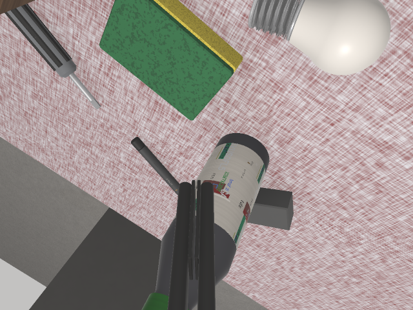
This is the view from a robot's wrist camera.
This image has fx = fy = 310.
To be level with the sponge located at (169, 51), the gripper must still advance 11.0 centimeters.
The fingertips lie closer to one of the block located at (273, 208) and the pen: the block.
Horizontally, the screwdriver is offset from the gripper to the left.
